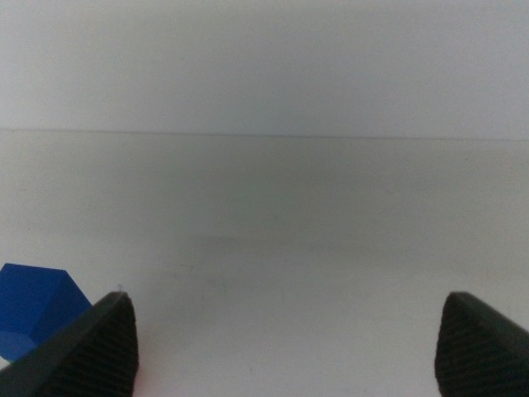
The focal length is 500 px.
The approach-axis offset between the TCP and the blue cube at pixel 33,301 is 20.6 cm.
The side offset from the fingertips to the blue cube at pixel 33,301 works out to 16.8 cm to the left.
